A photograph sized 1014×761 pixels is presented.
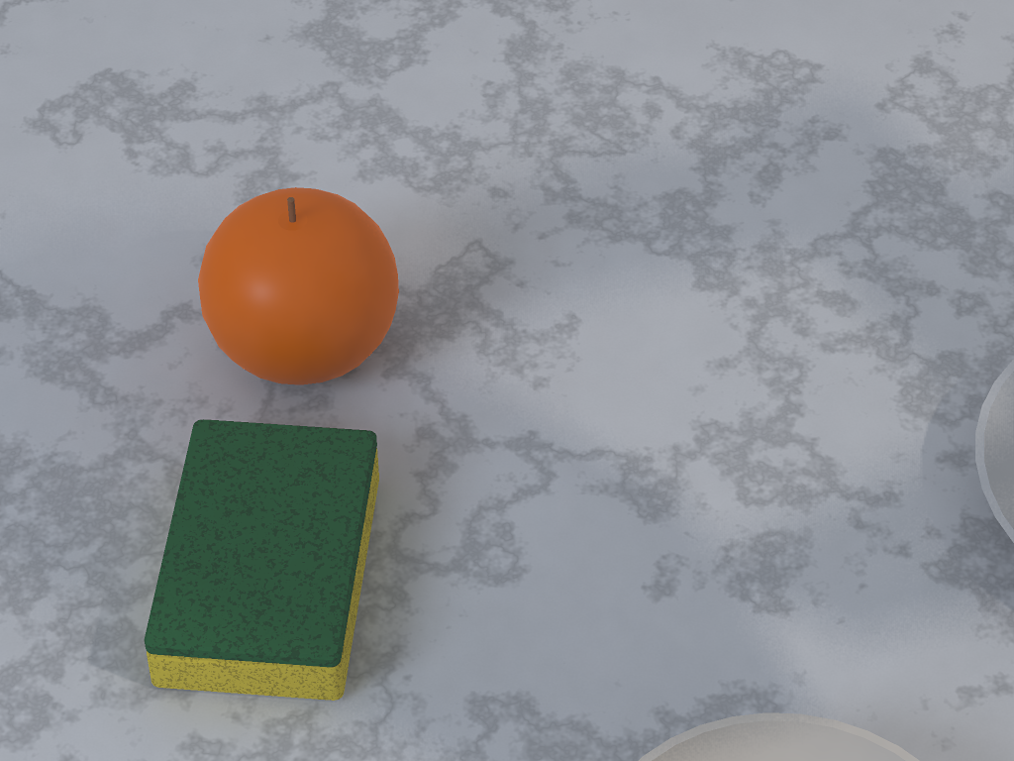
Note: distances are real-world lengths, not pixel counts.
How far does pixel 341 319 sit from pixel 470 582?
0.104m

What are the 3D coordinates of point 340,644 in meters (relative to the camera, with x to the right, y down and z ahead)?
(-0.055, 0.087, 0.906)

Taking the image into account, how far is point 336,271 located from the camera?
97.3 cm

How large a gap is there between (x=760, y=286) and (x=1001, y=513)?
0.153 m

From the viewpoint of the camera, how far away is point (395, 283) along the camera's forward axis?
0.998m

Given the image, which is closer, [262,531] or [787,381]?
[262,531]

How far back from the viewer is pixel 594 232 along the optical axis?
1.069 metres

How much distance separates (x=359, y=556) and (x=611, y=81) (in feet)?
0.909

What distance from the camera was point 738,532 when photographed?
3.177 ft

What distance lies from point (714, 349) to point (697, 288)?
1.25 inches

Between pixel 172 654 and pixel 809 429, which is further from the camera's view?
pixel 809 429

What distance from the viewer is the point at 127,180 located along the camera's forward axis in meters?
1.091

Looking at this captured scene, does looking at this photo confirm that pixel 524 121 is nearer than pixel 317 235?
No

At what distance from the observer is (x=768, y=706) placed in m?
0.918

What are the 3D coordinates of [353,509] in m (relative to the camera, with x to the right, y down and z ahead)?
(-0.053, 0.044, 0.944)

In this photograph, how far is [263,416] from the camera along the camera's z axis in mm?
1007

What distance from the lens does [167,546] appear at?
934 millimetres
